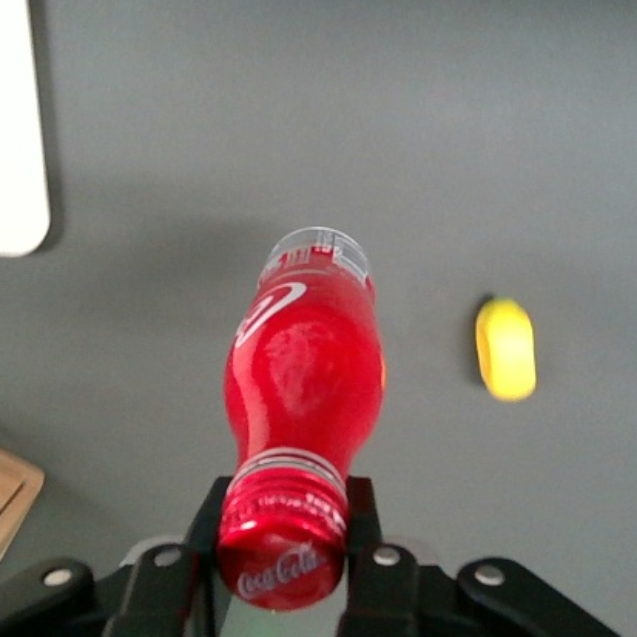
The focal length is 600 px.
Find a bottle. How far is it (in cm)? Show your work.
Location: (306, 375)
Edges: (225, 406), (371, 431)
Size in pixels = √((371 - 225)² + (431 - 406)²) = 148 px
Real size ≈ 4.0 cm
Distance = focal length · real size / size in pixels = 600 · 4.0 / 148 = 16.2 cm
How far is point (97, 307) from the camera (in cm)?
51.4
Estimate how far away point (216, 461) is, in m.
0.572
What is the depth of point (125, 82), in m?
0.445
